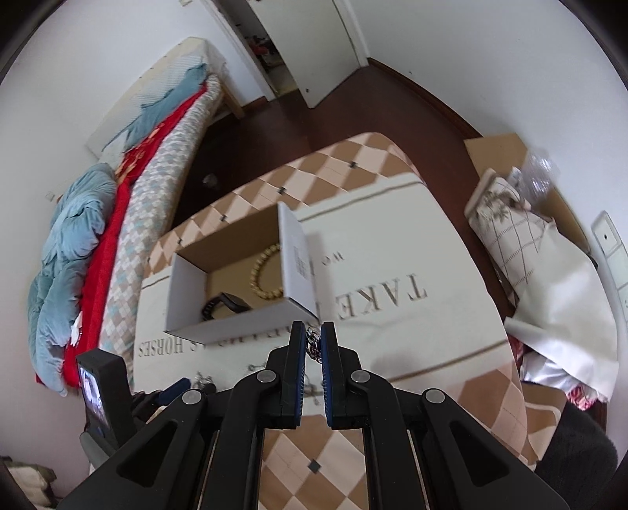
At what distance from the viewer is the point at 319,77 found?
4.218 ft

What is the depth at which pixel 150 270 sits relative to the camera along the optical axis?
45.3 centimetres

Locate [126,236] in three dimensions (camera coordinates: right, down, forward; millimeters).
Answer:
(-547, -89, 557)

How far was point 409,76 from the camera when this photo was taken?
3.429ft

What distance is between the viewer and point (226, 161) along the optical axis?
1.454 meters

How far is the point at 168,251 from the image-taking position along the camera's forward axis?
1.468 feet

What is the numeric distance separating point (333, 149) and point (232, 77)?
73.59 inches

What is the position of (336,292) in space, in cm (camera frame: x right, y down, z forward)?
(2.8, 2.8, 27.0)

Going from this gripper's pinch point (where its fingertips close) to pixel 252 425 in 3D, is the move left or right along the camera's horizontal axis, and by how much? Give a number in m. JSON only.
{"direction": "left", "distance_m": 0.017}

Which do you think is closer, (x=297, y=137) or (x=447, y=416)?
(x=447, y=416)

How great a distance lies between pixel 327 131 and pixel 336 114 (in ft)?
0.637

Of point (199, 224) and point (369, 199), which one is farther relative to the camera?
point (199, 224)

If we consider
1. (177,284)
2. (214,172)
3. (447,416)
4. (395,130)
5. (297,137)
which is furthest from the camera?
(214,172)

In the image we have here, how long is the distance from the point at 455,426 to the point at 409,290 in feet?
0.666

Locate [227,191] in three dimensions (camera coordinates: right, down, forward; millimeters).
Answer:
(-479, -428, 1270)

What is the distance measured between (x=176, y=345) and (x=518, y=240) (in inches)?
28.38

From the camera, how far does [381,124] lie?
1064 millimetres

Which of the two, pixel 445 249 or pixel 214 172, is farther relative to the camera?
pixel 214 172

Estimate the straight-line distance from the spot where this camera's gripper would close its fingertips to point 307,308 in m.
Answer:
0.109

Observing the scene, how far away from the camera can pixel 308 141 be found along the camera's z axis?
1208mm

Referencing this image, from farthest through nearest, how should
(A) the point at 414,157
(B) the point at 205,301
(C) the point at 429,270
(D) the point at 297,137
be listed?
(D) the point at 297,137 → (A) the point at 414,157 → (B) the point at 205,301 → (C) the point at 429,270

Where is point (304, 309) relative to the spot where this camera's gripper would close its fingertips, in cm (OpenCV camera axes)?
(-0.8, 0.5, 10.9)

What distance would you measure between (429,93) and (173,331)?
4.812ft

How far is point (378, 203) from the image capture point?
301mm

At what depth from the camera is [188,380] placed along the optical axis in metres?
0.266

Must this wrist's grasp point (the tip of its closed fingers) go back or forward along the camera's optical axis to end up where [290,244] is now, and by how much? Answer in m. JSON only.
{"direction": "forward", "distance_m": 0.119}

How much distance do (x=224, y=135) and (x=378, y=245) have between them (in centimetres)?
197.5
